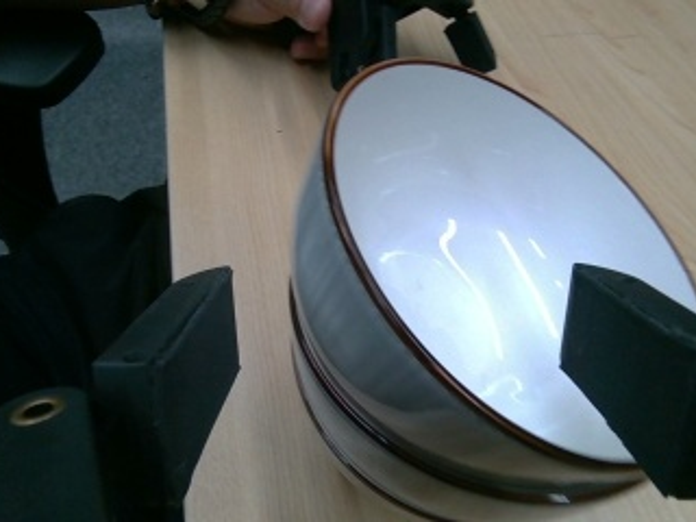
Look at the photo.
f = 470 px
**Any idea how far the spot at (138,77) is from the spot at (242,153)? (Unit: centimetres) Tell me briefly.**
The spot at (138,77) and the spot at (242,153) sit about 121.0 cm from each other.

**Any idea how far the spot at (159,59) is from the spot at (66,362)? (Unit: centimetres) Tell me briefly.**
The spot at (159,59) and the spot at (66,362) sit about 130.6 cm from each other.

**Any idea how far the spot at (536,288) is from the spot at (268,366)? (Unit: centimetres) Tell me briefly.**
The spot at (536,288) and the spot at (268,366) sit about 11.9 cm from each other.

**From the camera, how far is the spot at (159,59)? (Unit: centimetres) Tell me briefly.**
In camera coordinates, the spot at (159,59) has a depth of 133.6 cm.

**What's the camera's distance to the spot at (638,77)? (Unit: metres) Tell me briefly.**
The spot at (638,77) is at a depth of 0.358 m.

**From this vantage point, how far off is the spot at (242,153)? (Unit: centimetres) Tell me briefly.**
From the viewpoint of this photo, the spot at (242,153) is 28.0 cm away.

